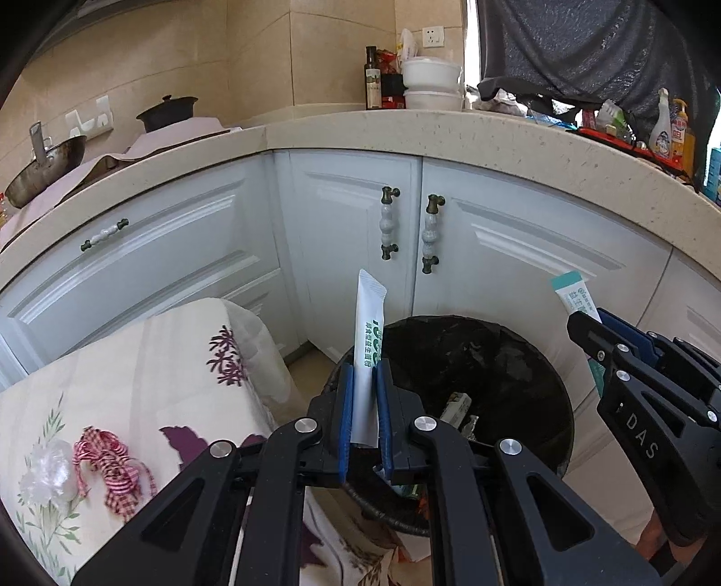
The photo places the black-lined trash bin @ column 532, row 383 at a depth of 28.8cm.
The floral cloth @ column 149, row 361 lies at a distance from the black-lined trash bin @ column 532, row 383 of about 42.8cm.
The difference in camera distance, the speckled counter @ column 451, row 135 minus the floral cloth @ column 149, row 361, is 5.5cm.
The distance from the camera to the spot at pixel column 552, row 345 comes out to 31.2cm.
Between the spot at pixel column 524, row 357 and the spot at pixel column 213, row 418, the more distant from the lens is the spot at pixel column 524, row 357.
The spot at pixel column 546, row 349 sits 32.2cm from the camera.
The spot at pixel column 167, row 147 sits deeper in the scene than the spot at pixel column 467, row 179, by 8.9cm.
